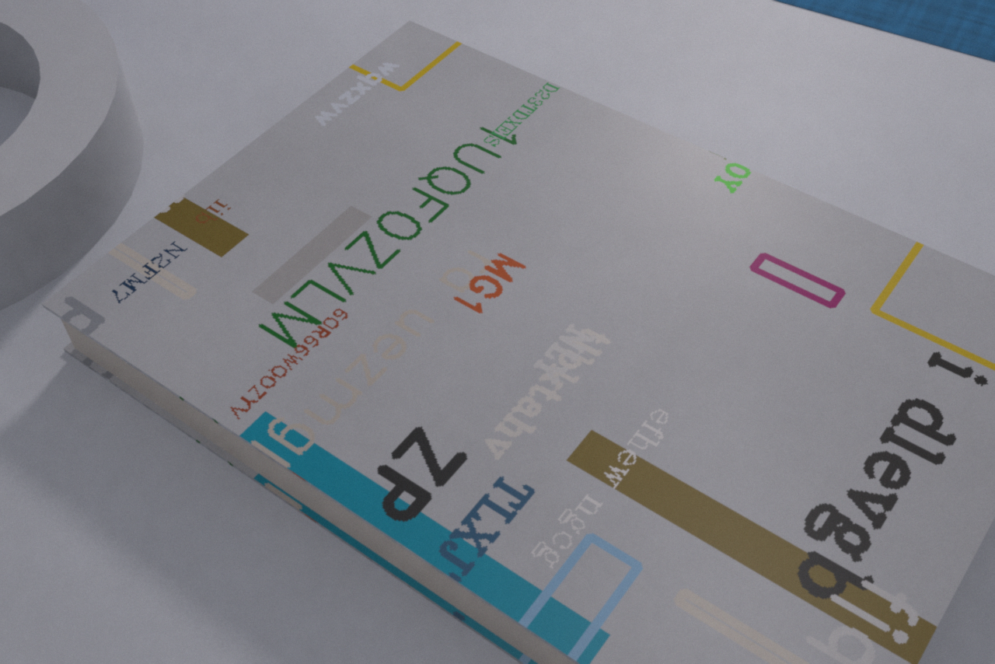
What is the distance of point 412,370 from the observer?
0.228 m

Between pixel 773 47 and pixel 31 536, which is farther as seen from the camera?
pixel 773 47

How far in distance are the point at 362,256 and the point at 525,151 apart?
0.161 feet

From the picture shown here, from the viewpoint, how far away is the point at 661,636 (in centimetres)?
19.1

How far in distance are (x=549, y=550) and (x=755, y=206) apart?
9.9cm

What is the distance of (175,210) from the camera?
0.848ft

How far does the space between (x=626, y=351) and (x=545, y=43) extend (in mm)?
126

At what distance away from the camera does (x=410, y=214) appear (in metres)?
0.256

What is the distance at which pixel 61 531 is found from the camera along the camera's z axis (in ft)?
0.735

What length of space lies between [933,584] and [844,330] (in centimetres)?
5.7

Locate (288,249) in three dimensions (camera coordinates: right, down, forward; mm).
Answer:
(-46, -18, 250)

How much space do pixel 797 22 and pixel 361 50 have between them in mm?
124

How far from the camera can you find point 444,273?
0.803 ft

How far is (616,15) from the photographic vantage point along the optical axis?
0.330 m

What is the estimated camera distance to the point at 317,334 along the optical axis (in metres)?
0.234

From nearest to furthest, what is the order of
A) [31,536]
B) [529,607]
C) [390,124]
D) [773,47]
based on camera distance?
[529,607]
[31,536]
[390,124]
[773,47]

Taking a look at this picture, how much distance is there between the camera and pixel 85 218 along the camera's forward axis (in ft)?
0.880

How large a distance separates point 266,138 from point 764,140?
0.412 feet

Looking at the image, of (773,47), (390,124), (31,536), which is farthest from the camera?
(773,47)

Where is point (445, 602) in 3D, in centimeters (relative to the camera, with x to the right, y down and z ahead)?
(-1.0, 5.0, 21.2)

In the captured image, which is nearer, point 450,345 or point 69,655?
point 69,655

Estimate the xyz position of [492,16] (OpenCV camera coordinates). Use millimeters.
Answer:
(-1, -91, 331)

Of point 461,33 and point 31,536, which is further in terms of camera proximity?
point 461,33
